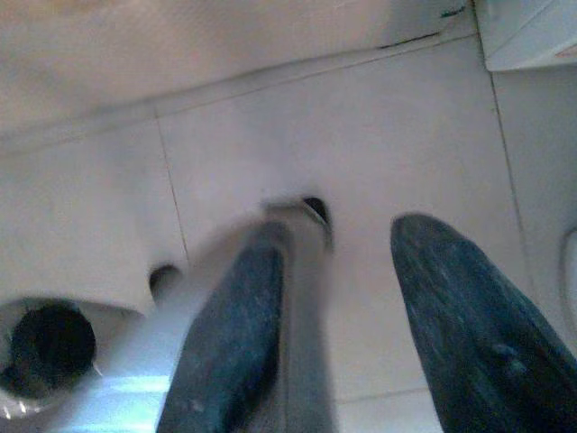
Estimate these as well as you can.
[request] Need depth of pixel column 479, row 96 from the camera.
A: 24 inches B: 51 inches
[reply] A
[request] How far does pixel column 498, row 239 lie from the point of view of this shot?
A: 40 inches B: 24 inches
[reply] B
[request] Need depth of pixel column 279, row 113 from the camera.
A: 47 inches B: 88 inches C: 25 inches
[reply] C
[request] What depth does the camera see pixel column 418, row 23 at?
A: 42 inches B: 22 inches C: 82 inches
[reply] B
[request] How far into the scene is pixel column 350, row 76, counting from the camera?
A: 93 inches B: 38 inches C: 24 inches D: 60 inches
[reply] C
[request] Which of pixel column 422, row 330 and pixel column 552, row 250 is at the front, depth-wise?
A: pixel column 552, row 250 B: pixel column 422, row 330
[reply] B
